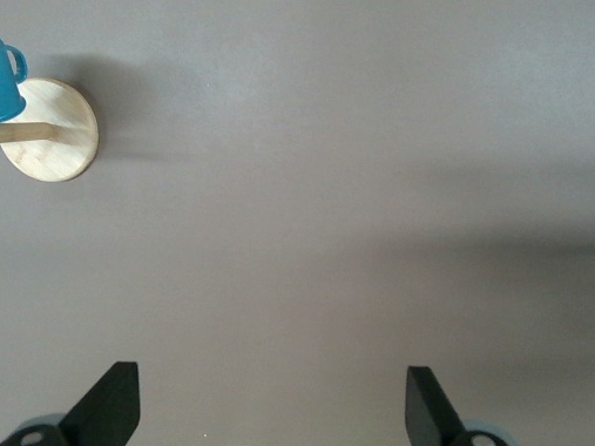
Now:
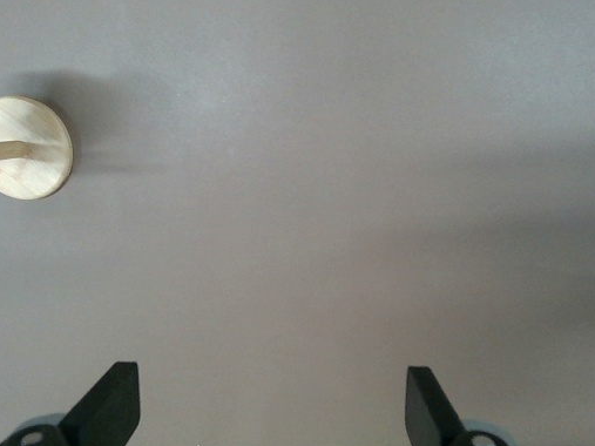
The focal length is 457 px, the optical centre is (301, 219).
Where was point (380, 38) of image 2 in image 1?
[411, 40]
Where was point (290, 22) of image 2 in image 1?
[323, 20]
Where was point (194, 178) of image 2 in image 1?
[218, 169]
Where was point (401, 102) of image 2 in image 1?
[428, 105]
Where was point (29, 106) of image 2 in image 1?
[58, 88]
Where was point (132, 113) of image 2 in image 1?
[160, 101]
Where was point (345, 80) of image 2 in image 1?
[374, 80]
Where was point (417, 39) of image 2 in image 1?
[447, 44]
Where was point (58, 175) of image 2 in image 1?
[82, 159]
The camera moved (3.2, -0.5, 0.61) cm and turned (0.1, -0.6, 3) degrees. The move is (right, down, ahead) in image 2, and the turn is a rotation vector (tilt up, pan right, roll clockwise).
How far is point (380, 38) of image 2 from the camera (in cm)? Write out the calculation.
In image 1: (411, 40)
Lens distortion: small
Corrected for the turn = (411, 40) rotated by (-0.1, 0.6, -3) degrees = (406, 35)
Disparity in x = 406 − 380 = 26 px
Pixels from centre = 406 − 301 = 105 px
Depth = (focal length × move right − pixels from centre × move ahead) ÷ disparity = (457 × 3.2 − 105 × 0.61) ÷ 26 = (1462.4 − 64.05) ÷ 26 = 1398.35 ÷ 26 = 53.8 cm
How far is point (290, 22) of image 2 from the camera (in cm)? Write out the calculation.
In image 1: (323, 20)
Lens distortion: small
Corrected for the turn = (323, 20) rotated by (-0.1, 0.6, -3) degrees = (317, 20)
Disparity in x = 317 − 290 = 27 px
Pixels from centre = 317 − 301 = 16 px
Depth = (focal length × move right − pixels from centre × move ahead) ÷ disparity = (457 × 3.2 − 16 × 0.61) ÷ 27 = (1462.4 − 9.76) ÷ 27 = 1452.64 ÷ 27 = 53.8 cm
